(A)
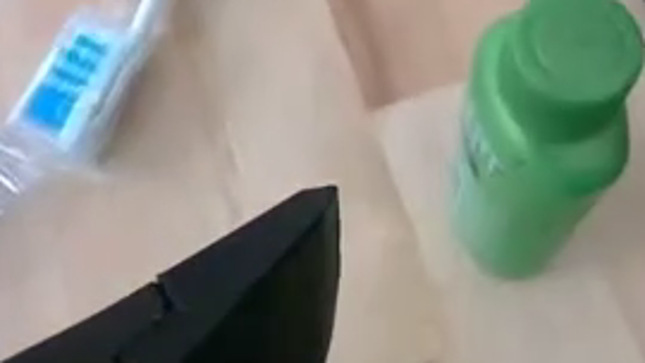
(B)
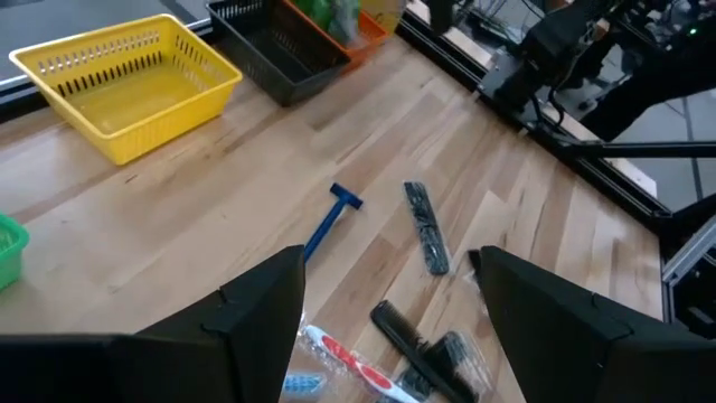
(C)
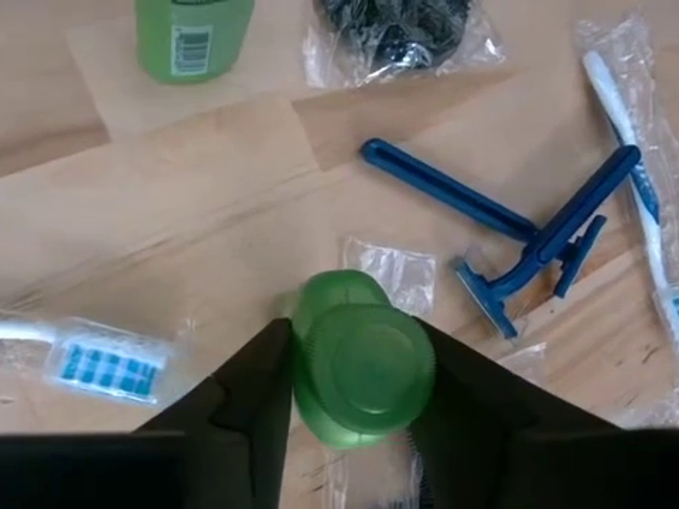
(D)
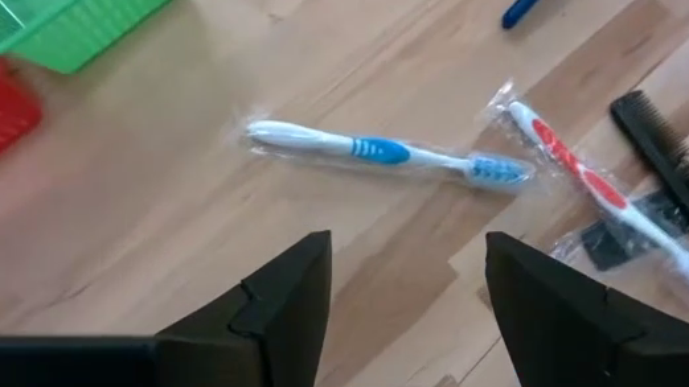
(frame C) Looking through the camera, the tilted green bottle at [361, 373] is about 79 mm away.
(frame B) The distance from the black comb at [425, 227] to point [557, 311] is 370 mm.
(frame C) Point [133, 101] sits 161 mm from the camera.
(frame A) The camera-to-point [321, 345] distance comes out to 100 mm.
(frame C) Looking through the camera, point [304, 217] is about 180 mm away.
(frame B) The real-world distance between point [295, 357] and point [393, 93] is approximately 420 mm.
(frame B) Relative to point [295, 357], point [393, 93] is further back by 269 mm.
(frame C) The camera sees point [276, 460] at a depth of 80 mm.
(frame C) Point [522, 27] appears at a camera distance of 234 mm.
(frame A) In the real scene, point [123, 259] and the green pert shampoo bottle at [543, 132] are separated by 127 mm, point to point.
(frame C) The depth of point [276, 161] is 178 mm.
